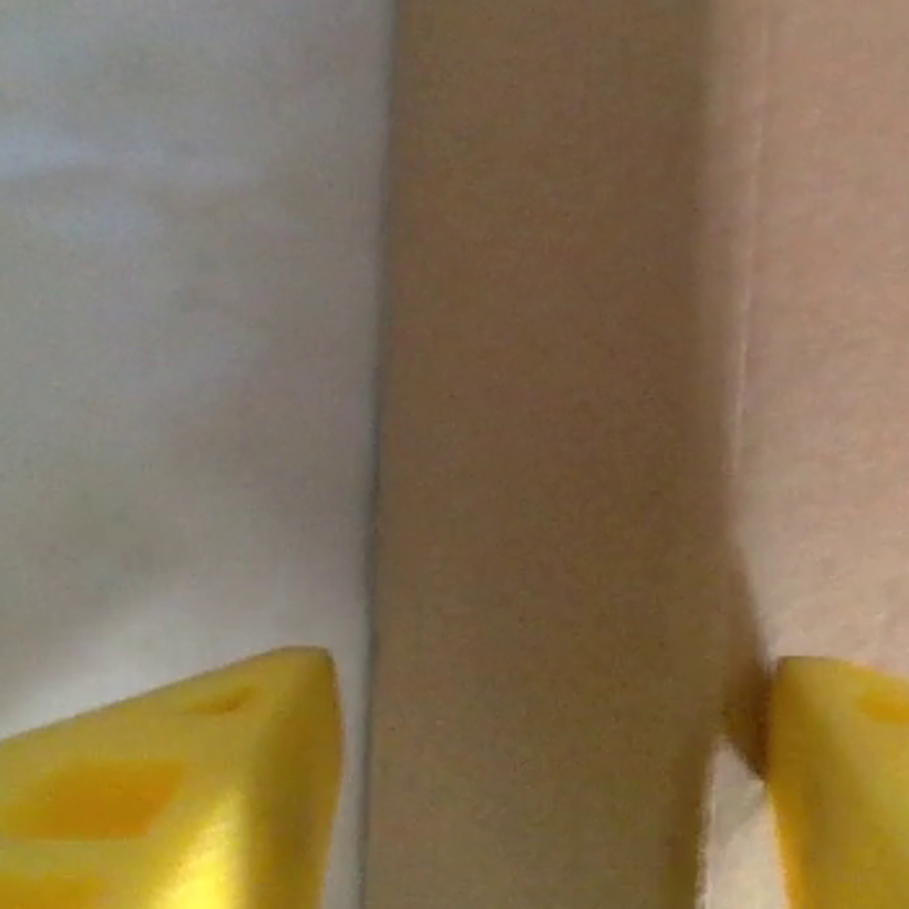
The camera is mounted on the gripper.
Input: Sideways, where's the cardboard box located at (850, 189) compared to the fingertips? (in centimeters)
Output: Right 2.6 cm.
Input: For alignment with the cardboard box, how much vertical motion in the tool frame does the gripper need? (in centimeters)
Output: Up 4.4 cm.
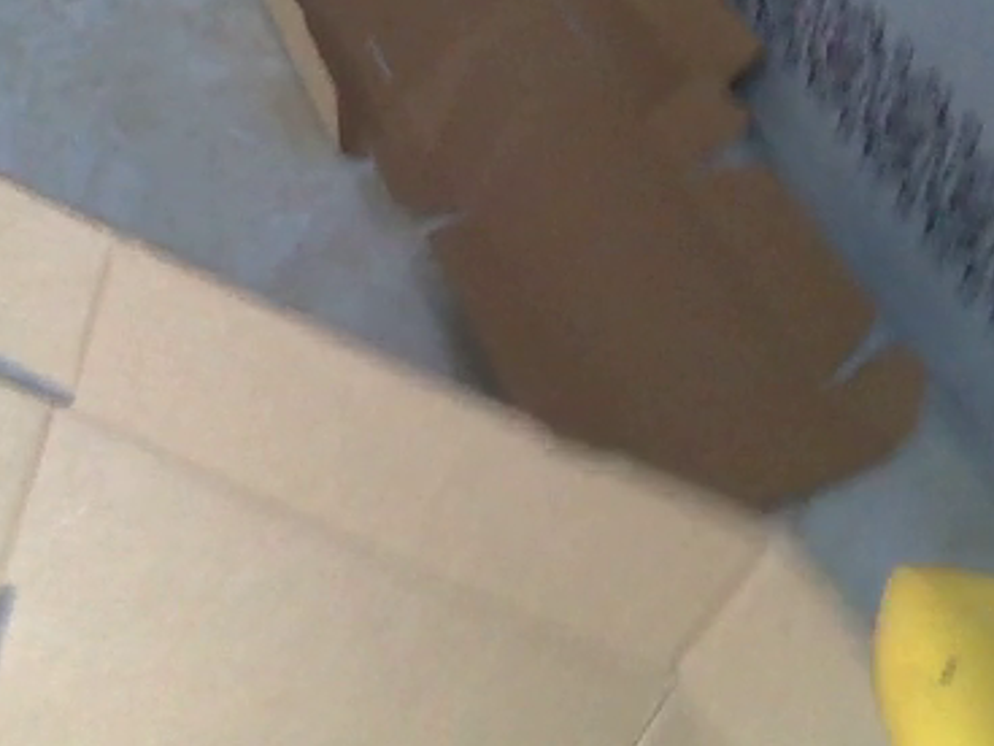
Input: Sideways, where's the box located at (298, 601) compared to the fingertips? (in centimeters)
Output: Left 2.7 cm.
